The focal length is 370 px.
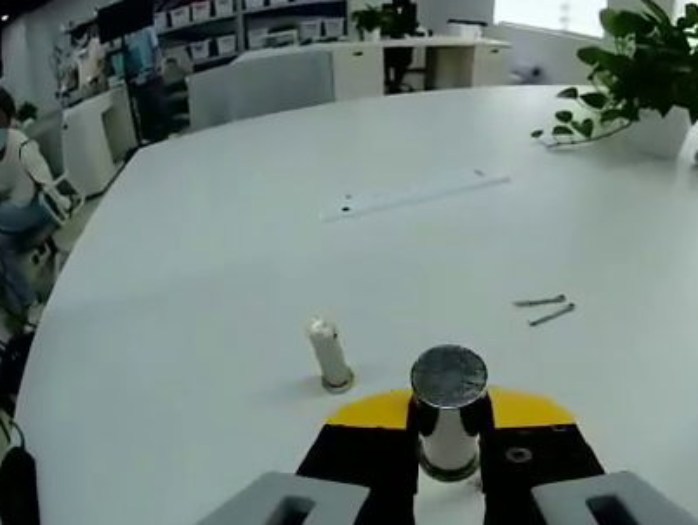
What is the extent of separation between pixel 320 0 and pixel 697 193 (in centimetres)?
496.7

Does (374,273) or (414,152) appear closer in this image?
(374,273)

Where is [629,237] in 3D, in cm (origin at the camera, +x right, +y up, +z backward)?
(35.0, 2.6, -36.7)

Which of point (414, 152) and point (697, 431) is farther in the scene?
point (414, 152)

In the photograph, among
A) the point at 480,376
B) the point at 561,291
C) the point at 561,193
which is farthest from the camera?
the point at 561,193

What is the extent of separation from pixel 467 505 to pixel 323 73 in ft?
3.454

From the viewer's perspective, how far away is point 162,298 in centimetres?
39.2

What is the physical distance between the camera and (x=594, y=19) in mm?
1985

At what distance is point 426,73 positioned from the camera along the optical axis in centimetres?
361.3

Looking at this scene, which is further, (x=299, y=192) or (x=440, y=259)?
(x=299, y=192)

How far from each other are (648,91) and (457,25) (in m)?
3.288

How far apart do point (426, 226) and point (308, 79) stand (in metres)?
0.744

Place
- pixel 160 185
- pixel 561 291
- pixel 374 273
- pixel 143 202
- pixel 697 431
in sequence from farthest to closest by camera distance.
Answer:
pixel 160 185
pixel 143 202
pixel 374 273
pixel 561 291
pixel 697 431

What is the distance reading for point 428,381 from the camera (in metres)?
0.094

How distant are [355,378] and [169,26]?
17.486ft

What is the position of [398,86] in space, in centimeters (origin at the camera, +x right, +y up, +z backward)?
(47.7, 193.6, -371.4)

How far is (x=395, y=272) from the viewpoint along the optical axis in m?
0.381

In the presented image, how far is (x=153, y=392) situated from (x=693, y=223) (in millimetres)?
711

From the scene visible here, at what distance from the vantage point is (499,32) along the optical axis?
10.387 feet

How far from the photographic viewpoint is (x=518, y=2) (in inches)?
110.04

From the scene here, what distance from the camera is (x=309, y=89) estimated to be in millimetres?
978

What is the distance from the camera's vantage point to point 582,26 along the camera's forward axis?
214.3cm

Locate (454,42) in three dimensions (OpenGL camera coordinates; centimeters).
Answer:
(80.7, 186.8, -263.6)
